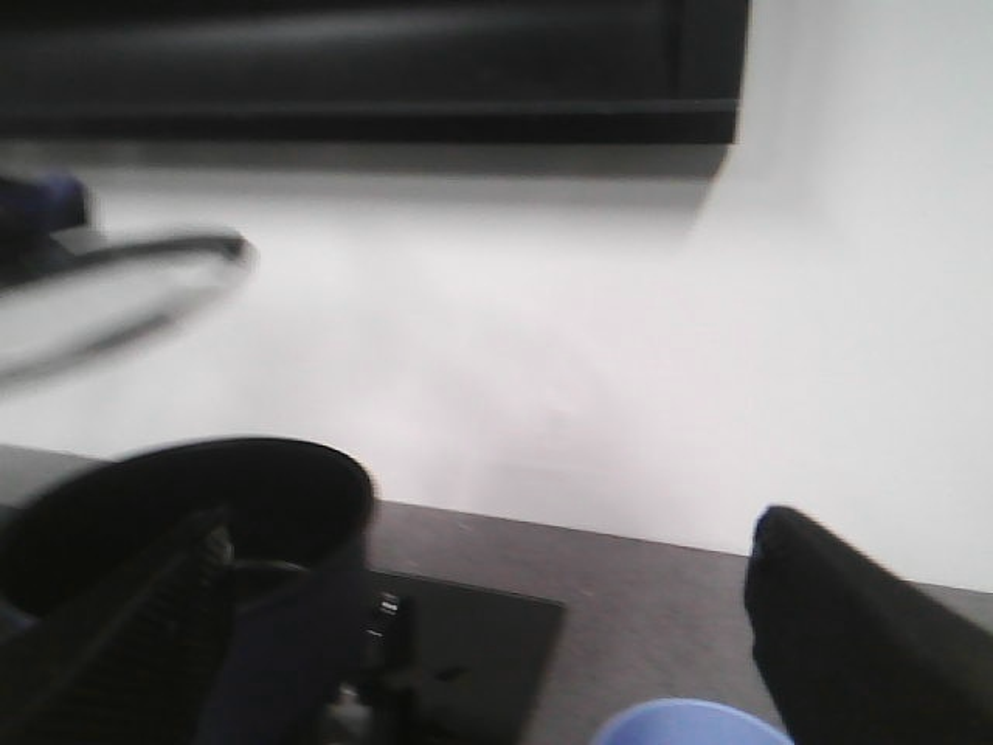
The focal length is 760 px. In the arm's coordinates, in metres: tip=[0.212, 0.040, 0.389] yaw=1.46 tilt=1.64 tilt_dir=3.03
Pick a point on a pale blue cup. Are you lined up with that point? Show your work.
Pale blue cup: at (667, 720)
Spot straight below the gripper: below the image
Offset right in the image ≈ 0.069 m
Offset up in the image ≈ 0.159 m
Image right, in the arm's axes = (cos(yaw), sin(yaw)) = (cos(1.46), sin(1.46)) = (0.111, 0.994)
Image up, in the arm's axes = (-sin(yaw), cos(yaw)) = (-0.994, 0.111)
Move = offset right × image right + offset up × image up = 0.069 × (0.111, 0.994) + 0.159 × (-0.994, 0.111) = (-0.150, 0.086) m
New position = tip + move = (0.212, 0.040) + (-0.150, 0.086) = (0.062, 0.126) m
Length of the move = √((-0.150)² + 0.086²) = 0.173 m
Lined up (within 0.02 m)? 0.173 ≥ 0.02, so no
